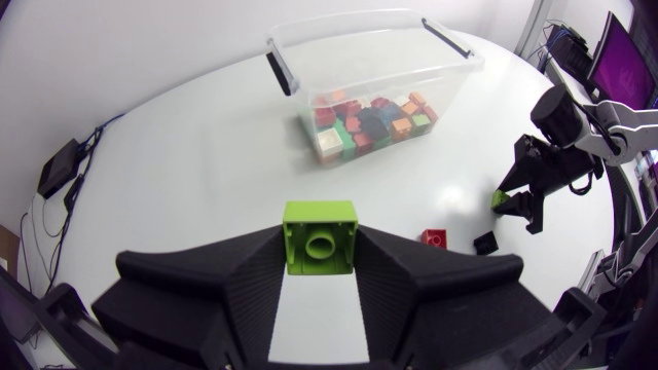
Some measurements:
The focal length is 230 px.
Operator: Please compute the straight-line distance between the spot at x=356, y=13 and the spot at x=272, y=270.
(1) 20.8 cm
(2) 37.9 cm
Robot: (2)
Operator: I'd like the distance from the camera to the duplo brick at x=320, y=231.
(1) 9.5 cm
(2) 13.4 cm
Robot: (1)
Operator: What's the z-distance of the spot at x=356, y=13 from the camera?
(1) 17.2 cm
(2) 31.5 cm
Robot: (2)
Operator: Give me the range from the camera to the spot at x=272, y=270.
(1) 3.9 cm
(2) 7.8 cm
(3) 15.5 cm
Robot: (2)
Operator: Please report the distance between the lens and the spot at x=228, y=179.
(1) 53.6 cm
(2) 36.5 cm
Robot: (2)
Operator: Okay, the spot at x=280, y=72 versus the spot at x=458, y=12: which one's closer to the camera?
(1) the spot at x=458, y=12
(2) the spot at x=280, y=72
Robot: (2)
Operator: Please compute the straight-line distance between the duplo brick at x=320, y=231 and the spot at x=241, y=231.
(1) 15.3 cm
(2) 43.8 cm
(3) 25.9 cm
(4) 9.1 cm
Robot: (3)
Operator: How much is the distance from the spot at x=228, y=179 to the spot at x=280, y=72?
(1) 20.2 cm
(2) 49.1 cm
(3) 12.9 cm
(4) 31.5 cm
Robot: (1)
